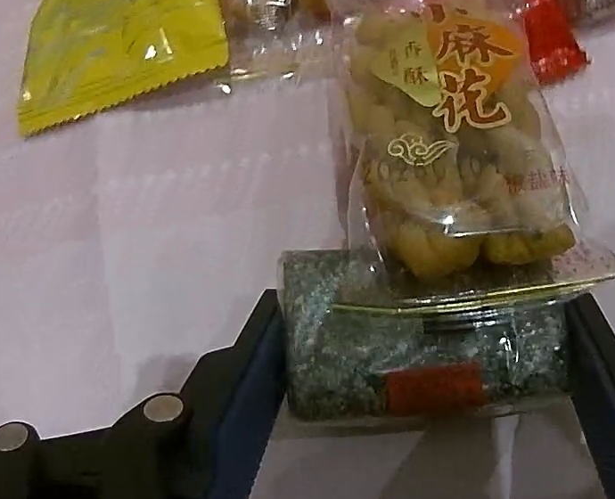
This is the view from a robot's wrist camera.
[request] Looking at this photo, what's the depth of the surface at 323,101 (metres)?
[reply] 0.150 meters
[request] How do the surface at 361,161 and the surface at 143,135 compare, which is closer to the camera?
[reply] The surface at 361,161
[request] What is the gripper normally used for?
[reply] Grasping and holding objects.
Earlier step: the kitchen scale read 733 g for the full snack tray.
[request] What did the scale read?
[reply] 733 g.
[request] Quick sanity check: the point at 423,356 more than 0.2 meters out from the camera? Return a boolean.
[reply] False
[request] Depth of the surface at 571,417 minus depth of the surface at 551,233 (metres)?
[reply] 0.024 meters
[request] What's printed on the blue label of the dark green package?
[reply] The label is red, not blue.
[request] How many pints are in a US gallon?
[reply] There are 8 US pints in a US gallon.
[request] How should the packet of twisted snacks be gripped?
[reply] Grip it gently, since the crunchy pieces inside could break.
